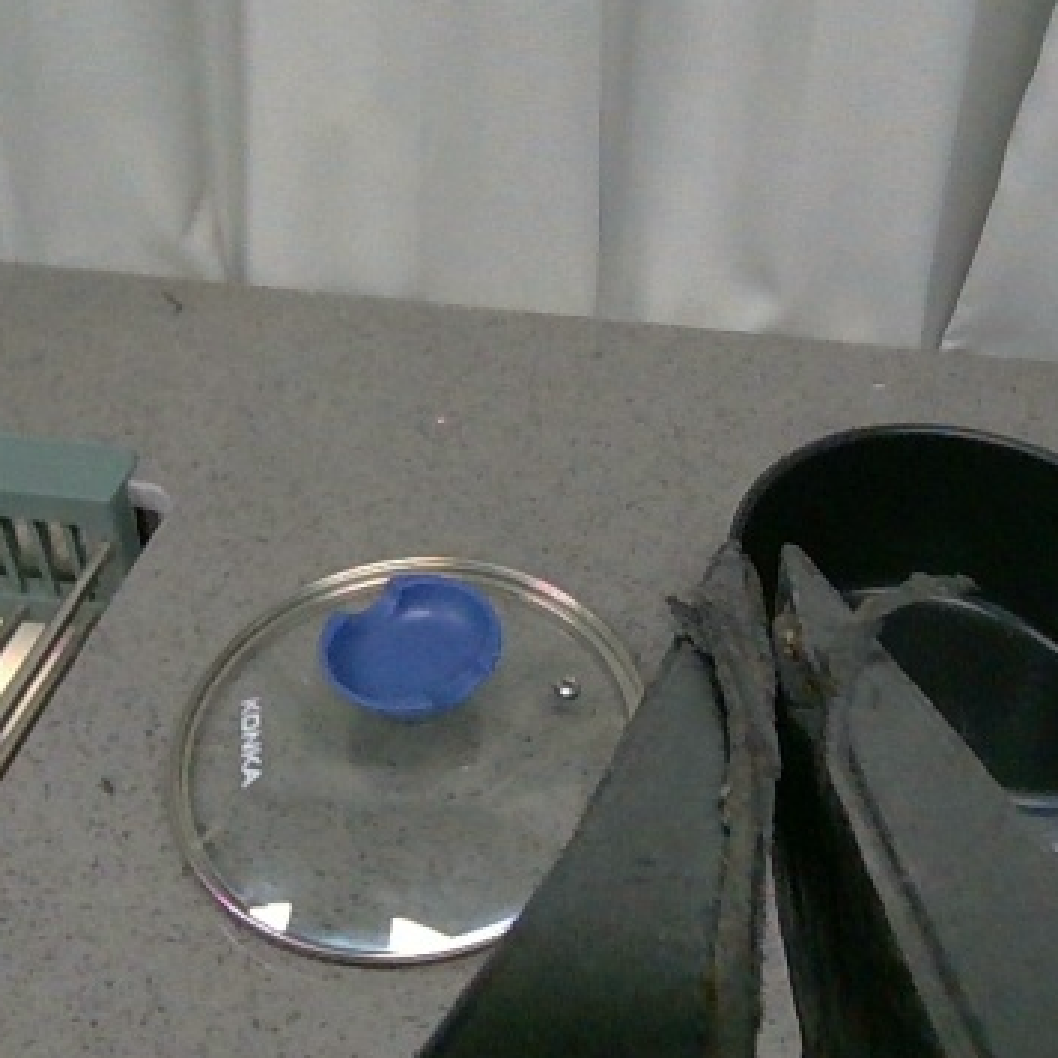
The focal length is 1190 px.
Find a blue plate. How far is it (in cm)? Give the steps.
Pixel: (406, 657)
Endpoints: (340, 694), (487, 603)
Apparent size = √((487 - 340)² + (694 - 603)²) = 173 px
True size ≈ 5.9 cm
Distance from the camera = focal length · true size / apparent size = 1190 · 5.9 / 173 = 40.6 cm
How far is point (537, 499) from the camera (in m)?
0.56
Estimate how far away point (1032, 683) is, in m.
0.47
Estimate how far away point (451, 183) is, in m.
0.65
